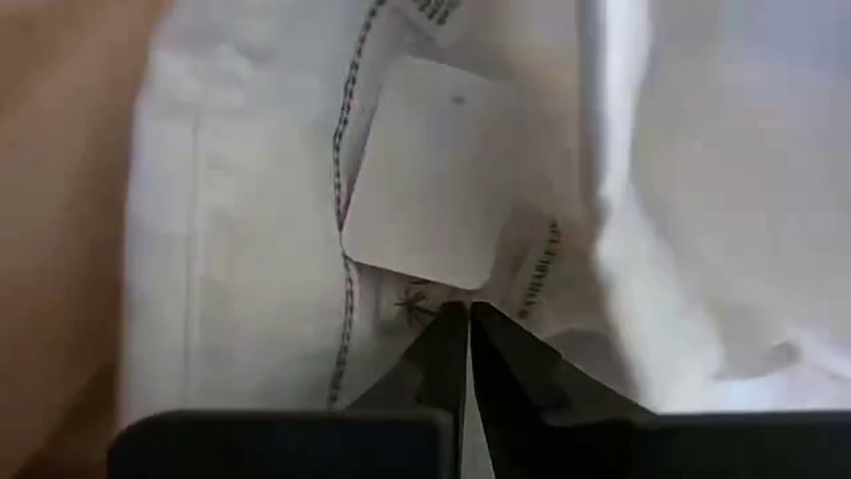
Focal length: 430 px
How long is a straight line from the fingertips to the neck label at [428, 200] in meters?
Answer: The separation between the fingertips and the neck label at [428, 200] measures 0.032m.
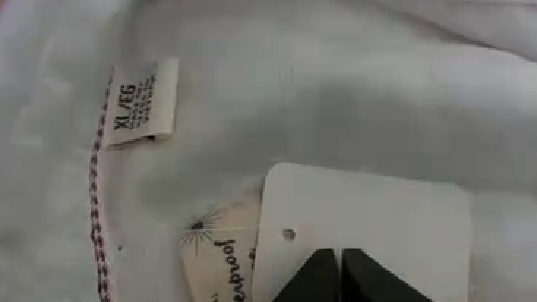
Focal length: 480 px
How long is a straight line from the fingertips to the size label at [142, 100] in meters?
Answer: The separation between the fingertips and the size label at [142, 100] measures 0.061m.
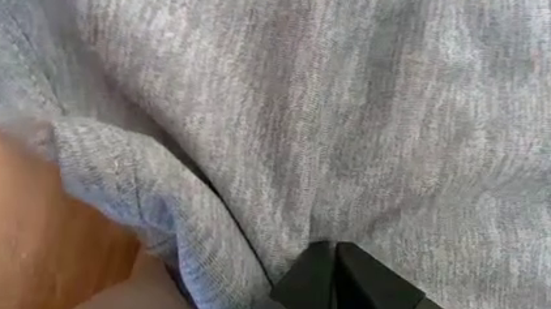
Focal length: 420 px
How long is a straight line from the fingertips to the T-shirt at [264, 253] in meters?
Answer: The separation between the fingertips and the T-shirt at [264, 253] measures 0.018m.
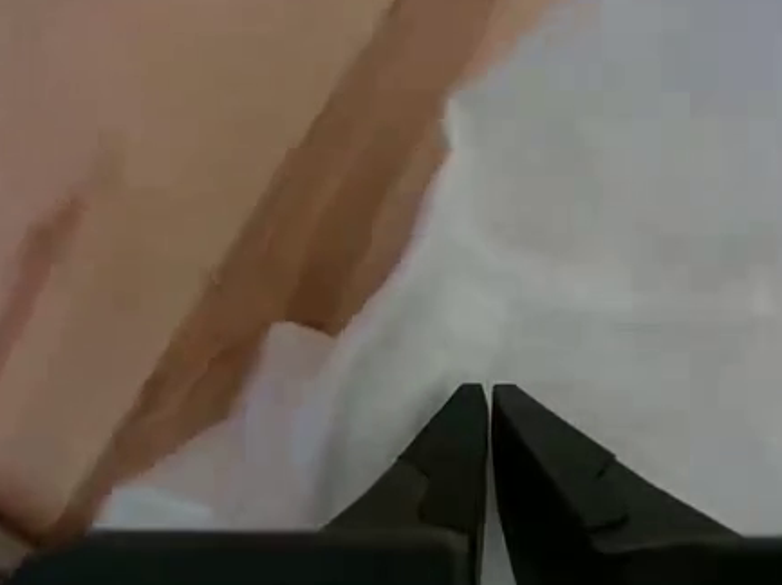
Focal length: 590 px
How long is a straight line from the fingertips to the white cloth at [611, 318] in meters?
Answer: The separation between the fingertips and the white cloth at [611, 318] measures 0.048m.
